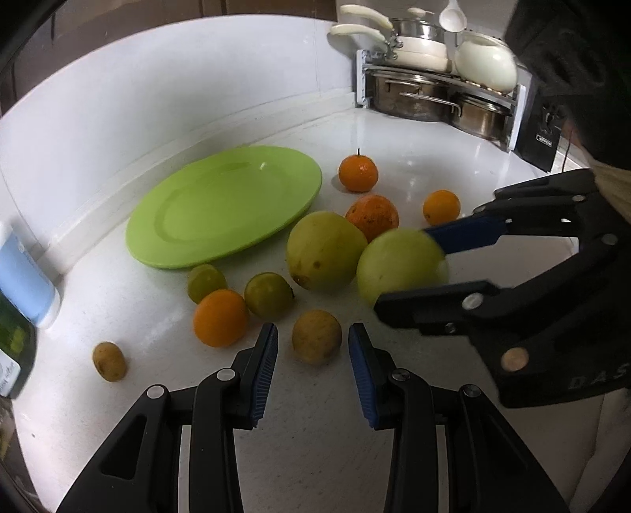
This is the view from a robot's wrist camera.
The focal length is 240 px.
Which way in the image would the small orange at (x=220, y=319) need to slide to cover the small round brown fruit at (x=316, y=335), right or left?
right
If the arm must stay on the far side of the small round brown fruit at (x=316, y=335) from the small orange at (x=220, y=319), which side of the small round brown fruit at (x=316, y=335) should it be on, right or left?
right
